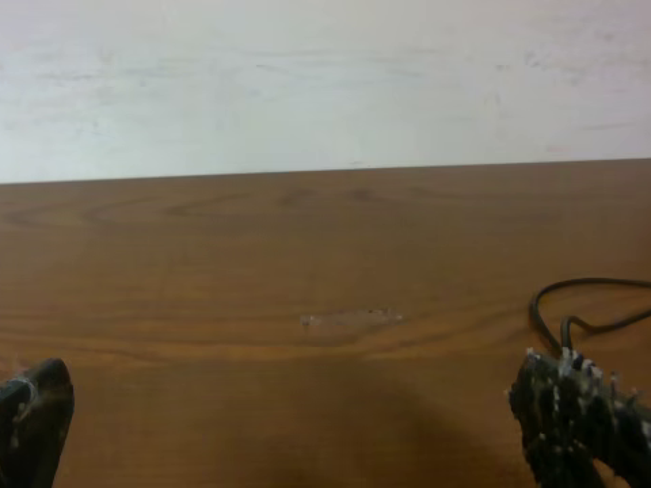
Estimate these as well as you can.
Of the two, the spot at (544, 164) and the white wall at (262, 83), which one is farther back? spot at (544, 164)
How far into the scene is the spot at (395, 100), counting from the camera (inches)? 22.9
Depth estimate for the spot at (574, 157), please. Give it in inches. 25.8
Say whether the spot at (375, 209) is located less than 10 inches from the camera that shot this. No.
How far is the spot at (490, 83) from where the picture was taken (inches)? 23.0
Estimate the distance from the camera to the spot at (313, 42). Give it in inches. 20.9
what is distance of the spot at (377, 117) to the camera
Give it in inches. 23.2
